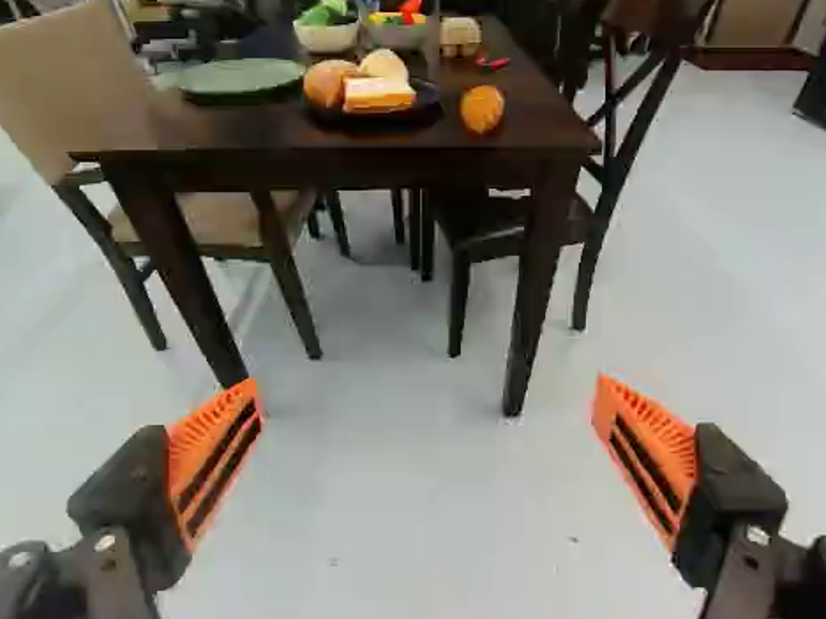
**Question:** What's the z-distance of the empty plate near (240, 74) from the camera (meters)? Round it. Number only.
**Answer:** 0.86

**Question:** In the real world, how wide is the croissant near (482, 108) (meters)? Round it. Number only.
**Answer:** 0.07

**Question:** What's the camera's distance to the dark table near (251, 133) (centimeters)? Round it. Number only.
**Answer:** 65

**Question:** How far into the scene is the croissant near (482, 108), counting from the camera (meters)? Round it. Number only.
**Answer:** 0.65

